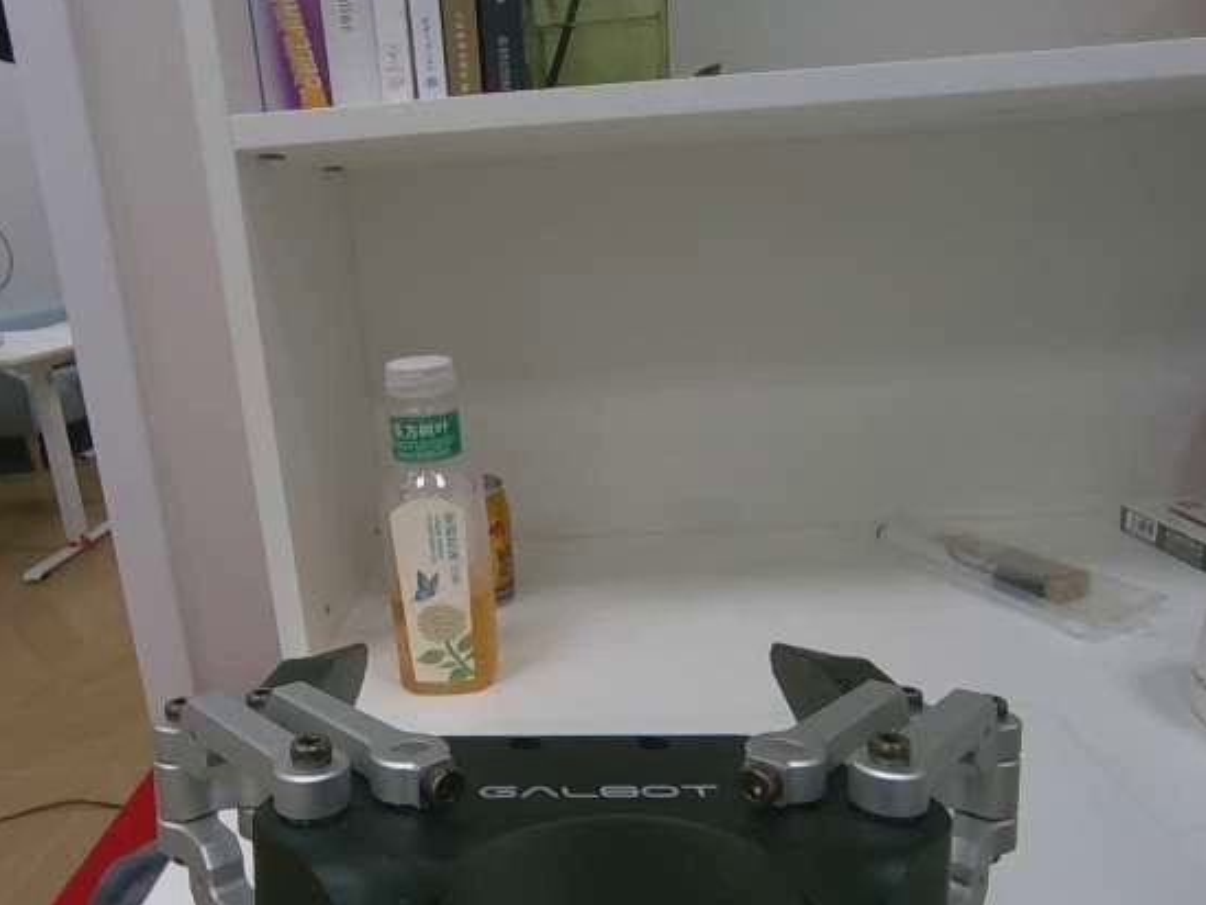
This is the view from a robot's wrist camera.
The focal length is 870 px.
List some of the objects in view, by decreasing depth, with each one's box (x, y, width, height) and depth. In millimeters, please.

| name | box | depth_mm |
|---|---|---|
| orange can | [483, 474, 31, 130] | 627 |
| clear plastic packet | [874, 518, 292, 123] | 565 |
| plastic tea bottle | [384, 356, 112, 338] | 504 |

